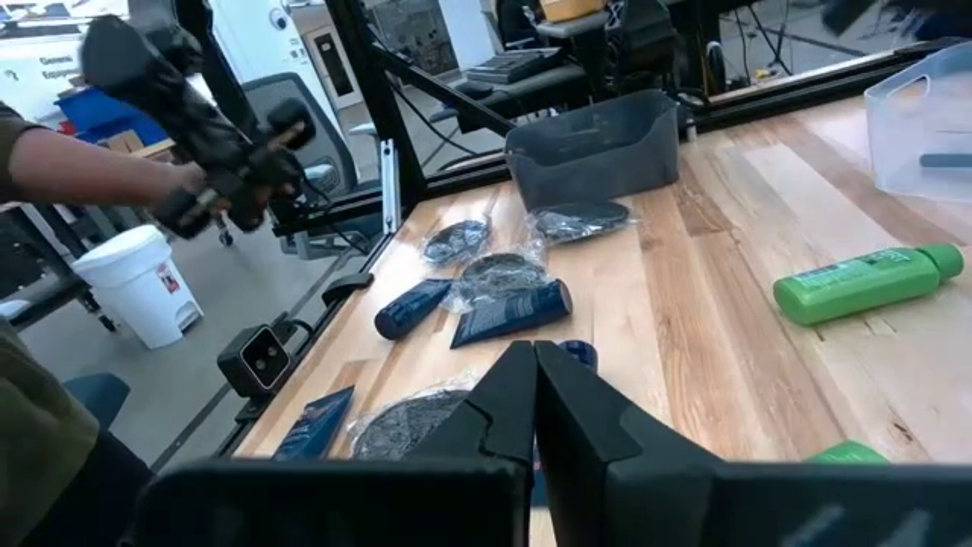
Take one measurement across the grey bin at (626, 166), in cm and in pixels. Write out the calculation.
Real size ≈ 18.7 cm
Opposite edges: (514, 176), (677, 132)
Size in the image = √((677 - 514)² + (176 - 132)²) = 169 px
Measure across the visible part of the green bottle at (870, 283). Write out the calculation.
Real size ≈ 3.2 cm
Opposite edges: (863, 256), (876, 305)
Size in the image = √((876 - 863)² + (305 - 256)²) = 51 px
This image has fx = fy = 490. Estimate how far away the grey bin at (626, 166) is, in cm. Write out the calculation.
Depth = focal length · real size / size in the image = 490 · 18.7 / 169 = 54.2 cm
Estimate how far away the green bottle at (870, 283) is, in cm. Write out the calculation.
Depth = focal length · real size / size in the image = 490 · 3.2 / 51 = 30.7 cm
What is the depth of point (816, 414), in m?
0.246
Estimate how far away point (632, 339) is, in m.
0.341
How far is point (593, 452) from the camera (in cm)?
6.3
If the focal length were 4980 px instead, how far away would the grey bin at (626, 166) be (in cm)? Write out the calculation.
Depth = focal length · real size / size in the image = 4980 · 18.7 / 169 = 551.0 cm
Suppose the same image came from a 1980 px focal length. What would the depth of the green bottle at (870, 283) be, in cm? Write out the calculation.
Depth = focal length · real size / size in the image = 1980 · 3.2 / 51 = 124.2 cm
